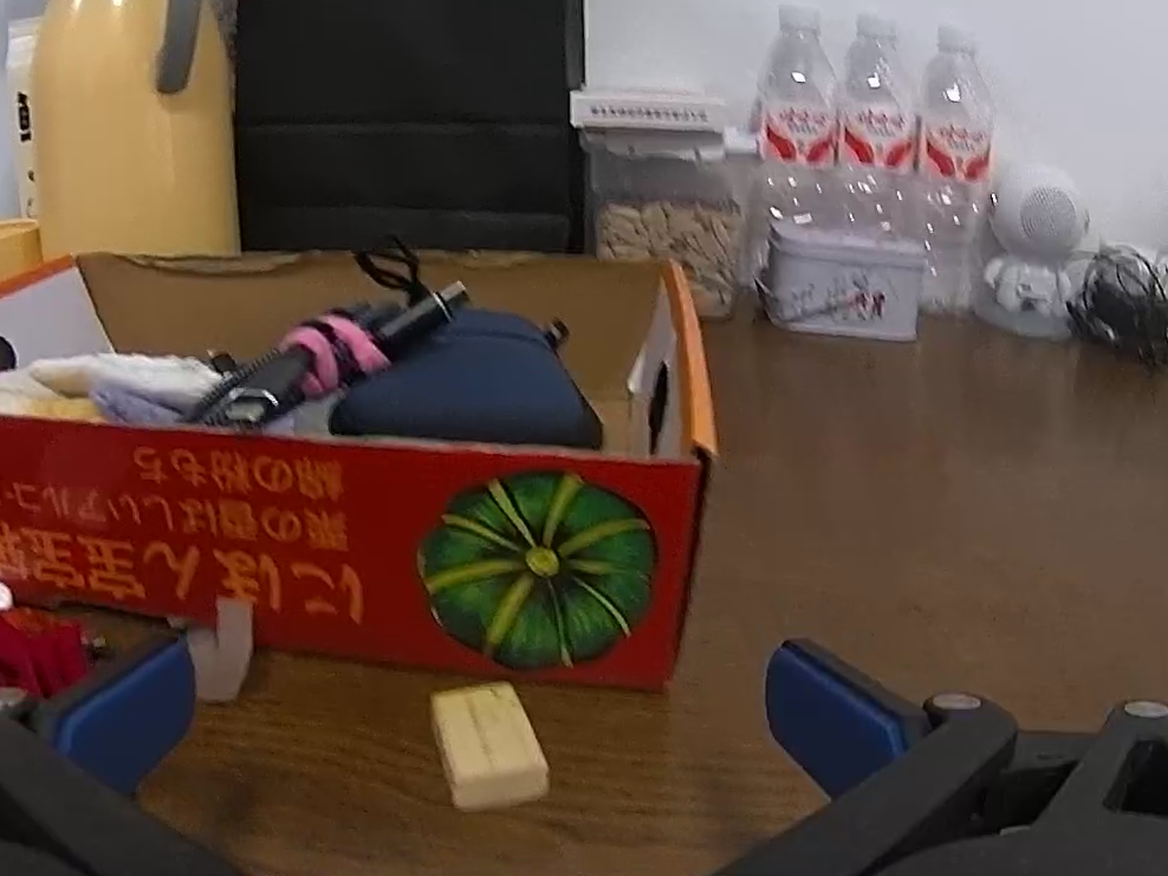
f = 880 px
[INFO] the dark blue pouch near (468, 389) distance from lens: 23.5 centimeters
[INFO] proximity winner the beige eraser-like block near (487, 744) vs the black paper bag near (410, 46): the beige eraser-like block
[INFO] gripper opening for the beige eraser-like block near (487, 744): 2.3 centimeters
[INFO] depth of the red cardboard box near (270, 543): 22.8 centimeters
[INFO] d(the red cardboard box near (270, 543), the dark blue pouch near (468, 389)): 6.7 centimeters
